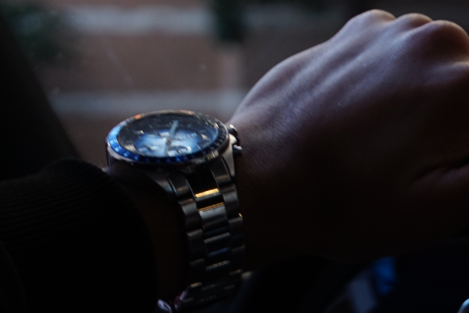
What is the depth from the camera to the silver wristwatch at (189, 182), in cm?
91.6
